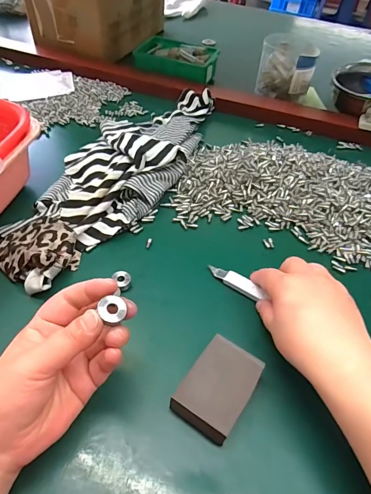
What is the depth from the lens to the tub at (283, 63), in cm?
66.9
